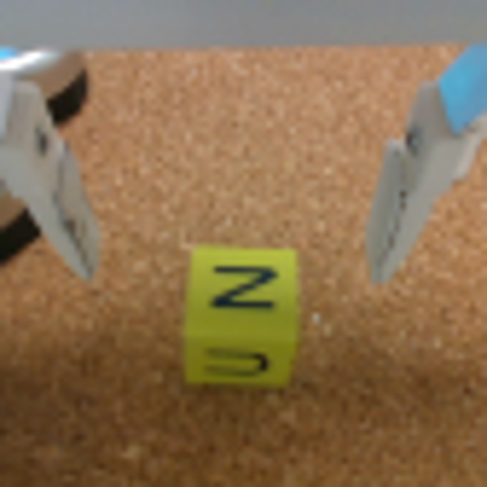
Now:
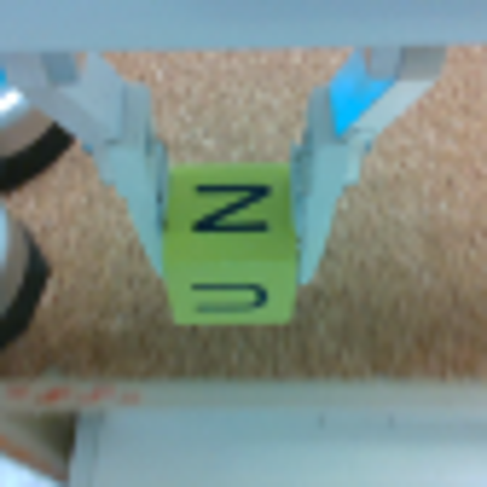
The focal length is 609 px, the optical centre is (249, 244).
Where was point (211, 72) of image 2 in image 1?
[198, 174]
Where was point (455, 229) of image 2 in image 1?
[449, 373]
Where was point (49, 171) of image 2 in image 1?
[6, 264]
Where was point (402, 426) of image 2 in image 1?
out of view
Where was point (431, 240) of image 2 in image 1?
[423, 384]
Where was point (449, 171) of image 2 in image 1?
[445, 305]
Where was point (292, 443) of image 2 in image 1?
out of view
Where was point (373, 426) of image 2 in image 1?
out of view
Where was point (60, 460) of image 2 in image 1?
out of view
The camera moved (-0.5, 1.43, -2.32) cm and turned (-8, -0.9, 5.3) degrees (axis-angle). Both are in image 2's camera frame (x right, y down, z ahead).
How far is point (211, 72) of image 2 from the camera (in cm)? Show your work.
In image 1: (198, 174)
Lens distortion: small
Without the rotation = (198, 174) rotated by (8, 0.9, -5.3) degrees = (196, 91)
Shift in y = 91 - 72 = 19 px
Pixels from centre = 91 - 244 = -153 px
Depth = (focal length * move down - pixels from centre * move ahead) / shift = (609 * 1.43 - (-153) * (-2.32)) / 19 = (870.87 - 354.96) / 19 = 515.91 / 19 = 27.2 cm
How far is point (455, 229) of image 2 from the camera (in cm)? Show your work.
In image 1: (449, 373)
Lens distortion: small
Without the rotation = (449, 373) rotated by (8, 0.9, -5.3) degrees = (463, 268)
Shift in y = 268 - 229 = 39 px
Pixels from centre = 268 - 244 = 24 px
Depth = (focal length * move down - pixels from centre * move ahead) / shift = (609 * 1.43 - 24 * (-2.32)) / 39 = (870.87 - (-55.68)) / 39 = 926.55 / 39 = 23.8 cm
